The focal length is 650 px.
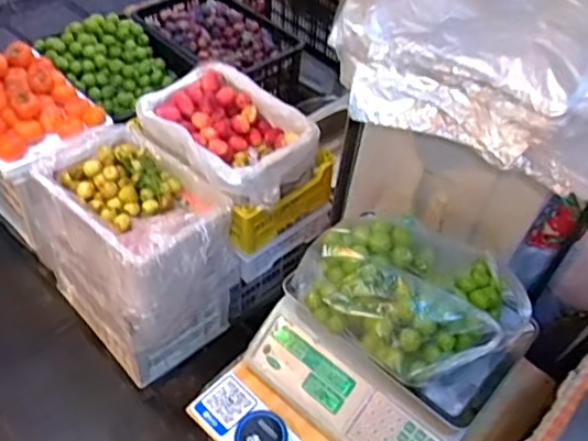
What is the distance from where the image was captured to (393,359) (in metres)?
0.864

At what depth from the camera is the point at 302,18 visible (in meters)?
2.310

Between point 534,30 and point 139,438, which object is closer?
point 534,30

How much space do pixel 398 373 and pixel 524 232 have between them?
1.131 ft

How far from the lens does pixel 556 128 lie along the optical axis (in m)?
0.765

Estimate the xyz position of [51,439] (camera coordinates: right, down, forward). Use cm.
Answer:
(-55.6, 50.2, 147.9)

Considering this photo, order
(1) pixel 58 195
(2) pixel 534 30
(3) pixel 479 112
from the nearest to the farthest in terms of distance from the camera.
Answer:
(2) pixel 534 30 → (3) pixel 479 112 → (1) pixel 58 195

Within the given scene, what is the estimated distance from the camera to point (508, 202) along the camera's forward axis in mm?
1014

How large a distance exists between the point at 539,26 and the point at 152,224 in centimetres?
84.7

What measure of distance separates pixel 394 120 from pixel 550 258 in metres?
0.404

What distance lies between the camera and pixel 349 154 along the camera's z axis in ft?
3.732

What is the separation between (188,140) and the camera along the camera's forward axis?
4.562ft

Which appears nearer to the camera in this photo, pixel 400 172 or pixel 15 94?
pixel 400 172

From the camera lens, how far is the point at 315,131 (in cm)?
150.3

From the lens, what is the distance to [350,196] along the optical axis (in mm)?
1181

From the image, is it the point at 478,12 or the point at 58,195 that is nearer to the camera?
the point at 478,12

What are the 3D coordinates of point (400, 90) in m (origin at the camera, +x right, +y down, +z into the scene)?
(0.143, -0.175, 0.867)

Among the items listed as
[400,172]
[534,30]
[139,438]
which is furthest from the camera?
[139,438]

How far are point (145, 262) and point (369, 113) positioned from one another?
0.553 m

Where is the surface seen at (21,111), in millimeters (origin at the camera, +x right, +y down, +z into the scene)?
(-644, -258, 1517)

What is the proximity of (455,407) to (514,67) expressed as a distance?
540 mm

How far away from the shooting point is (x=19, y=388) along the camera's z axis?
1.537m

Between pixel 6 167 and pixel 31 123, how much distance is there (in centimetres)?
14.0
